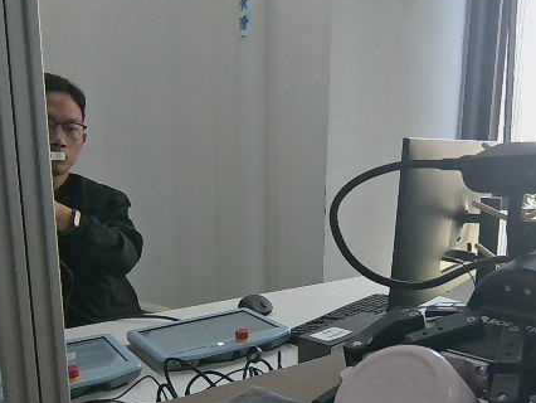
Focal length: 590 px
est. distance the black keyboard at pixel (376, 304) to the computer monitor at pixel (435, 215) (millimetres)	432
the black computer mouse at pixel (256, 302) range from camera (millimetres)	1528
